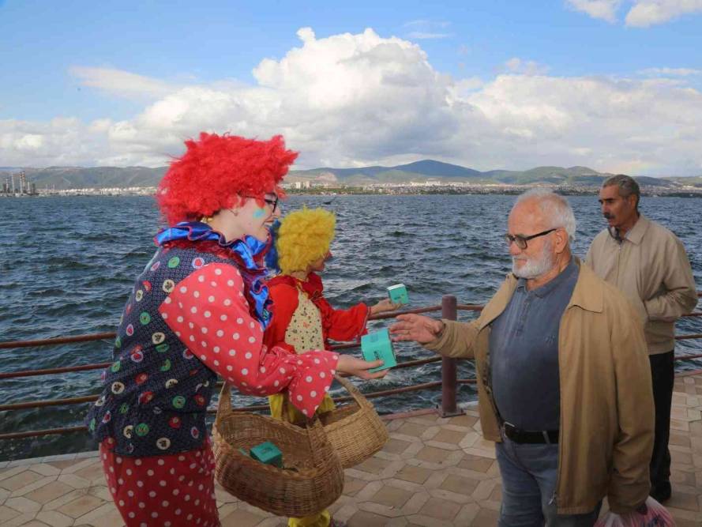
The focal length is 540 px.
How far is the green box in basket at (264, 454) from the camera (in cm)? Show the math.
Opposite edges: (249, 449), (282, 457)
Actual size ≈ 15.1 cm
Apparent size = sqrt((282 - 249)^2 + (457 - 449)^2) = 34 px
Distance = focal length * actual size / apparent size = 540 * 15.1 / 34 = 239.8 cm
